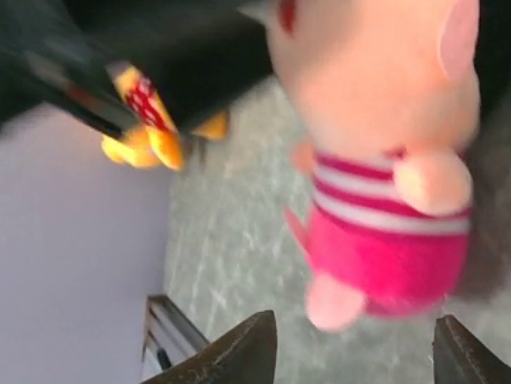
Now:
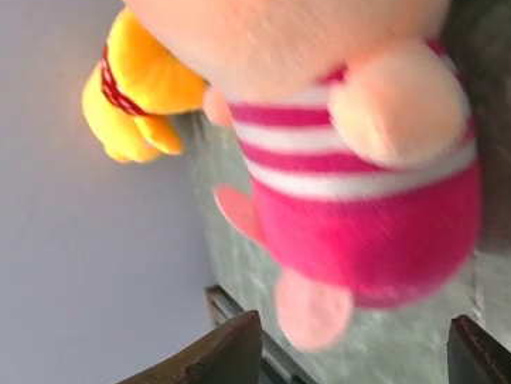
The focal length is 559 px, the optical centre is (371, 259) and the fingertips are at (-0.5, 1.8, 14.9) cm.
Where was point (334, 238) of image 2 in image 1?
[368, 255]
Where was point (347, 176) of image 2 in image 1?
[390, 215]
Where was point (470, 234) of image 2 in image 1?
[452, 280]
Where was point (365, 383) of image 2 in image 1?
out of view
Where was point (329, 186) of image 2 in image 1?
[375, 219]
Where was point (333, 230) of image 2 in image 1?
[369, 249]
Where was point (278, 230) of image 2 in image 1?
[326, 242]
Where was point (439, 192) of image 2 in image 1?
[443, 242]
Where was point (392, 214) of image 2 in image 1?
[412, 248]
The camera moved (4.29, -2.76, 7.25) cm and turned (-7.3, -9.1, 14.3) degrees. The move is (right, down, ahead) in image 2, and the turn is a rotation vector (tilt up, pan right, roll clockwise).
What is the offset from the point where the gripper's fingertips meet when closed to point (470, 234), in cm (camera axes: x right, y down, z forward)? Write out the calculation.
Match in image 1: (452, 280)
Lens distortion: small
Without the rotation = (452, 280) rotated by (7.3, 9.1, -14.3) degrees = (539, 176)
Disparity in x = 539 - 470 = 69 px
Pixels from centre = 539 - 371 = 168 px
Depth = (focal length * move right - pixels from centre * move ahead) / disparity = (559 * 4.29 - 168 * 7.25) / 69 = (2398.11 - 1218) / 69 = 1180.11 / 69 = 17.1 cm
Right of the camera = (x - centre x) * depth / focal length = (470 - 371) * 17.1 / 559 = 3.0 cm
Down from the camera = (y - centre y) * depth / focal length = (234 - 259) * 17.1 / 559 = -0.8 cm
From the fingertips = (right, down, depth) - fingertips = (3.0, -0.8, 17.1) - (-0.5, 1.8, 14.9) = (3.5, -2.6, 2.2) cm
Between the fingers? no
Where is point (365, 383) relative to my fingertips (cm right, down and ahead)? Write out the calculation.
Match in image 1: out of view, so can't triangulate
Depth by eye ~ 32.4 cm
Right of the camera = (x - centre x) * depth / focal length = (365 - 371) * 32.4 / 559 = -0.3 cm
Down from the camera = (y - centre y) * depth / focal length = (383 - 259) * 32.4 / 559 = 7.2 cm
From the fingertips = (right, down, depth) - fingertips = (-0.3, 7.2, 32.4) - (-0.5, 1.8, 14.9) = (0.2, 5.4, 17.5) cm
Between the fingers? no
